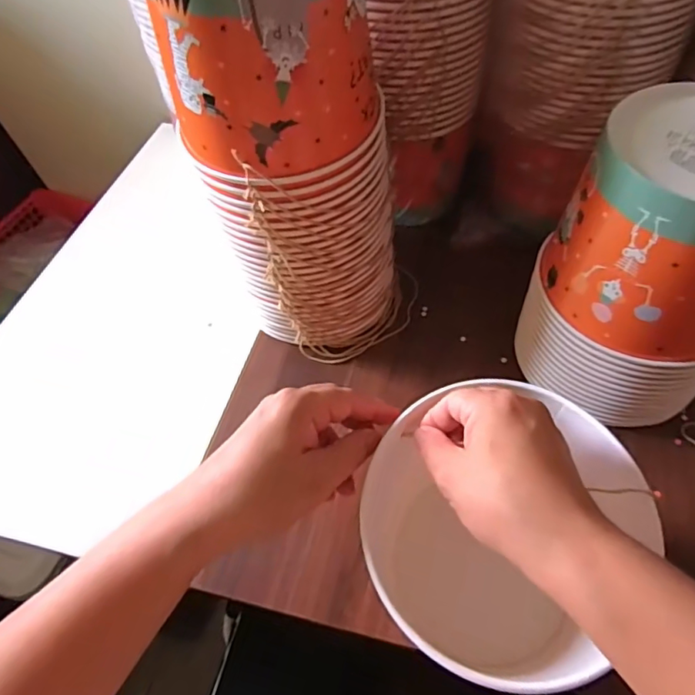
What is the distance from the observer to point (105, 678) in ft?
0.976

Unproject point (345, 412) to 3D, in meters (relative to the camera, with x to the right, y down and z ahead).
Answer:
(-0.001, 0.039, 0.327)

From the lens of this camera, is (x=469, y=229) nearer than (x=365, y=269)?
No

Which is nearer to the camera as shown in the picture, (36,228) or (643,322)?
(643,322)

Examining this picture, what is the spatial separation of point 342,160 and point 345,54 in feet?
0.235

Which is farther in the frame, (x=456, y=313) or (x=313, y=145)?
(x=456, y=313)

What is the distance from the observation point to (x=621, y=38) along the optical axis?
391 millimetres

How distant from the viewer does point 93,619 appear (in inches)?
10.62

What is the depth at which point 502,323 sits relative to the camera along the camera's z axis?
0.529 m

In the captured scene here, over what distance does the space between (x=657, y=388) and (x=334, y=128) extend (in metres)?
0.319

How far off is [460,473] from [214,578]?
24.9cm

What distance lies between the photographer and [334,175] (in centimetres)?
38.4

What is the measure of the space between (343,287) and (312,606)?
25.8 cm

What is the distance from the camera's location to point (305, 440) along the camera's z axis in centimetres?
30.6

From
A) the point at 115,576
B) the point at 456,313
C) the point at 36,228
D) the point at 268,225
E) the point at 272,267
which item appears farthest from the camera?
the point at 36,228

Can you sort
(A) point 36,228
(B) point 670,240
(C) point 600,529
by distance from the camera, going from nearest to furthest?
1. (C) point 600,529
2. (B) point 670,240
3. (A) point 36,228

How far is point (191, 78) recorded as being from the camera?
0.327m

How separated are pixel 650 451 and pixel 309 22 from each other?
425 millimetres

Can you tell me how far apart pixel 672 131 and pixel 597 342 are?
152mm

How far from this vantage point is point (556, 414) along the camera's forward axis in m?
0.340

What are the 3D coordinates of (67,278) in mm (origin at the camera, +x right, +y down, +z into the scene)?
(-342, -87, 658)

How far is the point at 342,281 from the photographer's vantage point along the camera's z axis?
472 mm

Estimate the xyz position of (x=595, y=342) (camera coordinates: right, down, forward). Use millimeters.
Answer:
(187, -4, 389)
